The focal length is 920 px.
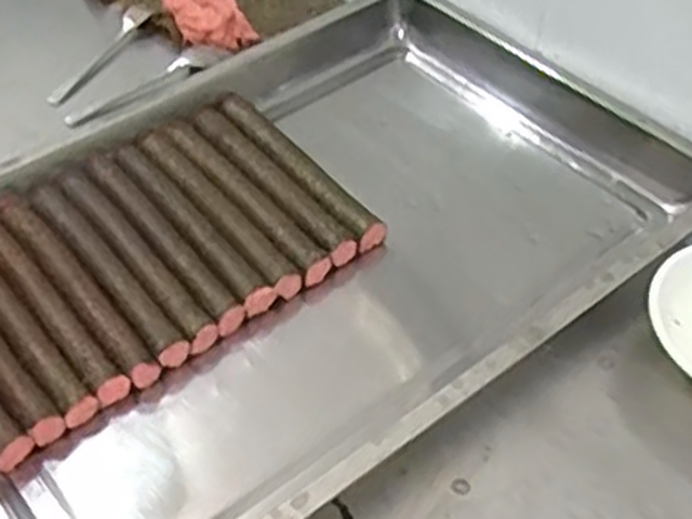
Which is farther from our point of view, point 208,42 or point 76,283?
point 208,42

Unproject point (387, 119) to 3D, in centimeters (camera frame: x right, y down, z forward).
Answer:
(3.6, -12.4, 81.4)

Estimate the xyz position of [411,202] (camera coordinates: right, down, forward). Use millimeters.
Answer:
(53, -46, 749)

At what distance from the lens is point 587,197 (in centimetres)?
75.3

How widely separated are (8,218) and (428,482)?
371mm

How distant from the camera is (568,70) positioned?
0.79 m

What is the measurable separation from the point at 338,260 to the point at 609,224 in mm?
221

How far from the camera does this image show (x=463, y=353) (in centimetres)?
65.4

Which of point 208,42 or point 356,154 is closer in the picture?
point 356,154

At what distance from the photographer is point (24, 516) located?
0.57 meters

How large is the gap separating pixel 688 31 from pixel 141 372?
49.0 centimetres

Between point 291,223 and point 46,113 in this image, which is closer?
point 291,223

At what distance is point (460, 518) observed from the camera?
22.22 inches

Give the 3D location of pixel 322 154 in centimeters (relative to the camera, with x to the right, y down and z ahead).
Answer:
(-2.0, -8.8, 77.7)

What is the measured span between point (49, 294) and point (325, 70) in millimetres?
343

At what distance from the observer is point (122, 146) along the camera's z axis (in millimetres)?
746

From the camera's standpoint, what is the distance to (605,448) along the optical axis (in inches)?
23.89

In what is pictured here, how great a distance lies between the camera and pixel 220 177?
2.387ft

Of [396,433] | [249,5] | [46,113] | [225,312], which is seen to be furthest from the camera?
[249,5]

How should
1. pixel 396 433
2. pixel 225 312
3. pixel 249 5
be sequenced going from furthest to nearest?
1. pixel 249 5
2. pixel 225 312
3. pixel 396 433

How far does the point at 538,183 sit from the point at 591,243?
0.233 ft

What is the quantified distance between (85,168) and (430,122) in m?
0.30

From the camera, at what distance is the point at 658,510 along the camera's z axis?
580 millimetres
